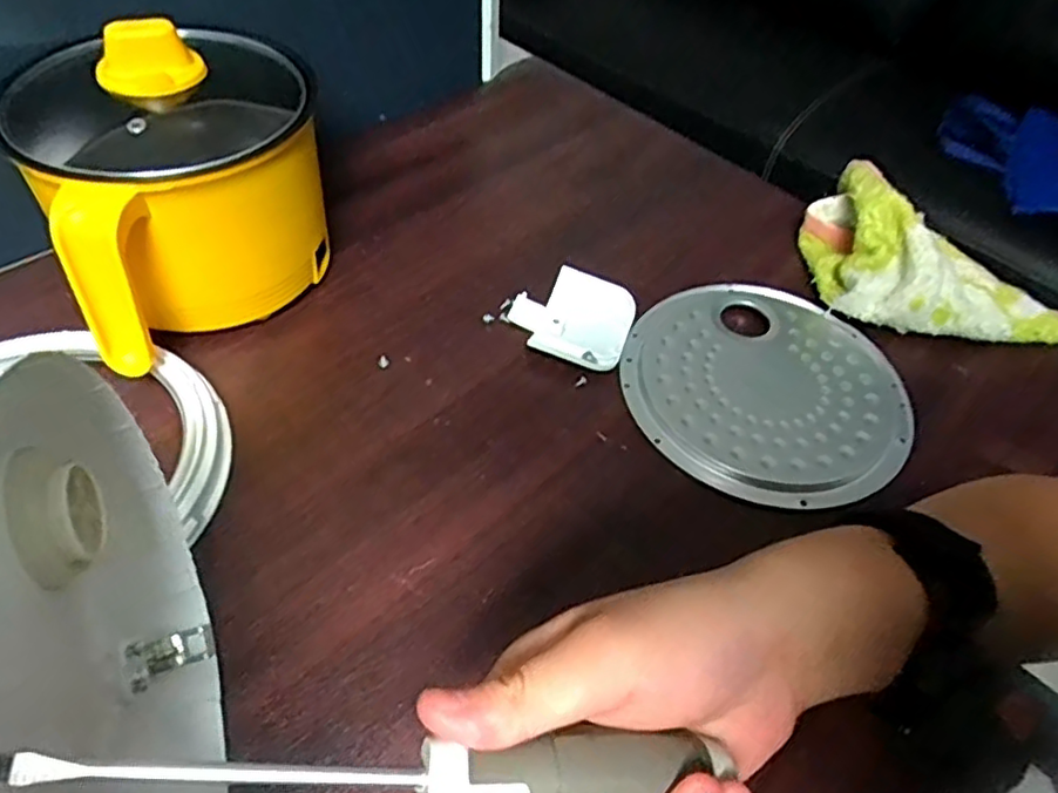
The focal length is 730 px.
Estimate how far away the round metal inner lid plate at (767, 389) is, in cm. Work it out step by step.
Opposite edges: (623, 396), (908, 396)
Physical size ≈ 18.3 cm
Size in pixels = 908 - 623 = 285 px
Distance = focal length × physical size / size in pixels = 730 × 18.3 / 285 = 46.9 cm
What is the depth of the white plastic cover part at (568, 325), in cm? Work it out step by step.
Opposite edges: (503, 305), (622, 352)
Physical size ≈ 8.7 cm
Size in pixels = √((622 - 503)² + (352 - 305)²) = 128 px
Distance = focal length × physical size / size in pixels = 730 × 8.7 / 128 = 49.6 cm
